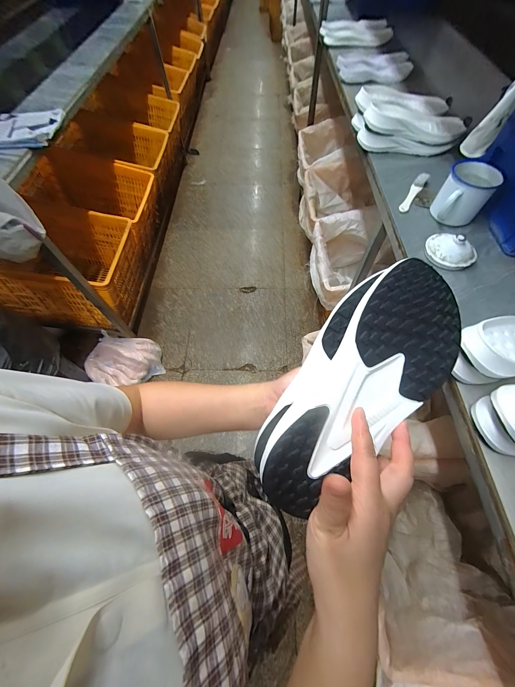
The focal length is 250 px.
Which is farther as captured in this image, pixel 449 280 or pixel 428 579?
pixel 428 579

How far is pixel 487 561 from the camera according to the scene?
86.1cm

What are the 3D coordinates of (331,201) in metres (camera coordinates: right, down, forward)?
(0.440, -0.836, 1.539)

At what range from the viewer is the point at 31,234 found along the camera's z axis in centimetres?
85.7

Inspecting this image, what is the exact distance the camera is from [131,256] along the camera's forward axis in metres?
1.53

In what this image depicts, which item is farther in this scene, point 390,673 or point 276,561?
point 390,673

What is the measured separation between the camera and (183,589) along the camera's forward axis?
15.7 centimetres

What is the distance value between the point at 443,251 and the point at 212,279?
151.1 centimetres

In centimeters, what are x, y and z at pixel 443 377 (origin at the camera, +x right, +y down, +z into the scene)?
(17.4, 3.3, 23.9)

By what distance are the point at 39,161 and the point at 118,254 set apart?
1059 mm

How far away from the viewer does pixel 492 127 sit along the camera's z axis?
1.150 feet

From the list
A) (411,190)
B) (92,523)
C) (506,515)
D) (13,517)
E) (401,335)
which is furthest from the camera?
(411,190)

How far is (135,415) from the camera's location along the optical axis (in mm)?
330

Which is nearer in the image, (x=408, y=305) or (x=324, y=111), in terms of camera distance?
(x=408, y=305)

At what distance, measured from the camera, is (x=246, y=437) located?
1317 millimetres

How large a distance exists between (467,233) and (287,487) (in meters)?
0.74

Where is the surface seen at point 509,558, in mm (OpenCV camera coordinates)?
(344, 296, 339)

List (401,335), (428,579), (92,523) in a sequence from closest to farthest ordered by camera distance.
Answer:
(92,523)
(401,335)
(428,579)

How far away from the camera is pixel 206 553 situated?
0.613ft

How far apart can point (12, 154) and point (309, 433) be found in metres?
1.37

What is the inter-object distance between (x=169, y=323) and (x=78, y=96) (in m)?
1.15

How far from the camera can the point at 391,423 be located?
231 mm

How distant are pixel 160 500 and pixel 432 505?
114.0cm
